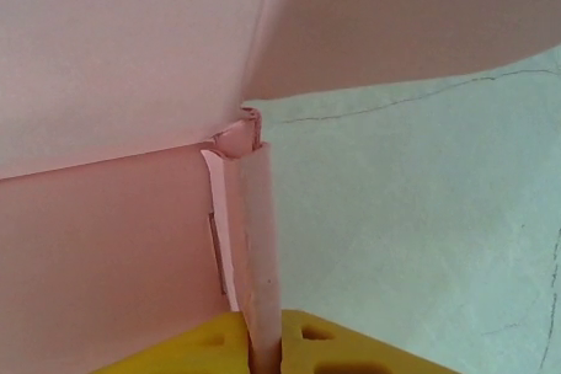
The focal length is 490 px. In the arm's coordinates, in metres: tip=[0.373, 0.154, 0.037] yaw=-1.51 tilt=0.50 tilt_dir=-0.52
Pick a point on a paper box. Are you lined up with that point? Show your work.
Paper box: at (53, 20)
Going straight down, the gripper lands at: (236, 301)
Gap right in the picture ~ -0.039 m
Gap up in the picture ~ 0.064 m
Picture right, in the arm's axes = (cos(yaw), sin(yaw)) = (cos(-1.51), sin(-1.51)) = (0.061, -0.998)
Picture up, in the arm's axes = (-sin(yaw), cos(yaw)) = (0.998, 0.061)
Move = gap right * picture right + gap up * picture up = -0.039 * (0.061, -0.998) + 0.064 * (0.998, 0.061) = (0.061, 0.043) m
Target = tip + move = (0.373, 0.154) + (0.061, 0.043) = (0.434, 0.197) m
Length of the move = sqrt(0.061**2 + 0.043**2) = 0.075 m
Lined up (within 0.02 m)? 0.075 >= 0.02, so no
